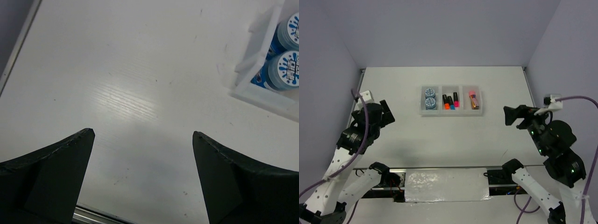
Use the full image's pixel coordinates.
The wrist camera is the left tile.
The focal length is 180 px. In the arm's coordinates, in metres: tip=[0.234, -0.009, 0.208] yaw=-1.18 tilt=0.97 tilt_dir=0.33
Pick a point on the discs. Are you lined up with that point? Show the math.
Discs: pixel (286, 70)
Spot straight below the gripper: (138, 131)
Offset right in the image ≈ 0.234 m
Offset up in the image ≈ 0.100 m
Image right, in the arm's axes = (cos(yaw), sin(yaw)) = (cos(-1.18), sin(-1.18)) = (0.381, -0.925)
Image up, in the arm's axes = (-sin(yaw), cos(yaw)) = (0.925, 0.381)
Move = offset right · image right + offset up · image up = 0.234 · (0.381, -0.925) + 0.100 · (0.925, 0.381) = (0.182, -0.178) m
Target = tip + move = (0.234, -0.009) + (0.182, -0.178) = (0.416, -0.187) m
Length of the move = √(0.182² + (-0.178)²) = 0.255 m
Lined up (within 0.02 m)? 0.255 ≥ 0.02, so no
